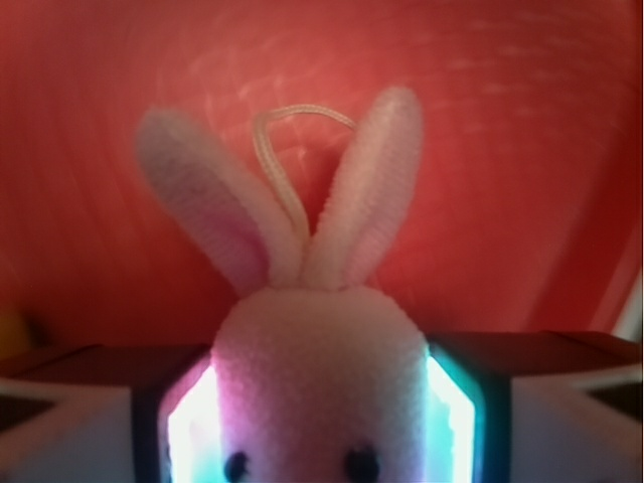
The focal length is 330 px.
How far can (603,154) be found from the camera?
0.106 metres

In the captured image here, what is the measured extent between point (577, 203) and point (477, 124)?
1.92 inches

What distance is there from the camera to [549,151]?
10.3cm

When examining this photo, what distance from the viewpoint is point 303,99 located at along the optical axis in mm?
87

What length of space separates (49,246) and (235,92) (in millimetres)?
63

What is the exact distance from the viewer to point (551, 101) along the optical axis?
0.100 meters

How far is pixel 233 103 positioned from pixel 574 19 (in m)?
0.115

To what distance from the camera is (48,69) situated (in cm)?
7.6

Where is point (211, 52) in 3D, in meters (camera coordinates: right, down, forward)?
(-0.024, -0.049, 0.082)

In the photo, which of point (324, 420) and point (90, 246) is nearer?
point (324, 420)

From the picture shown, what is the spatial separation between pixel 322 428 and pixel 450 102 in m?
0.092

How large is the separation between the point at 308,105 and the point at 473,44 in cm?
5.3

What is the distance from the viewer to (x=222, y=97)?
0.084 meters

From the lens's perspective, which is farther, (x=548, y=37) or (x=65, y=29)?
(x=548, y=37)

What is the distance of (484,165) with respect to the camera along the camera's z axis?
0.326 feet

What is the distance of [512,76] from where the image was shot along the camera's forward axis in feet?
0.315

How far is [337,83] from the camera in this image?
0.088 metres

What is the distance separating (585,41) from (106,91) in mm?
148

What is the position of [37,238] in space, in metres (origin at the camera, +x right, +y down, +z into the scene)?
(-0.070, -0.002, 0.082)

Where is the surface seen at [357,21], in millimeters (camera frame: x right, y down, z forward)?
(14, -60, 86)

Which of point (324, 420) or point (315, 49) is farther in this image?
point (315, 49)
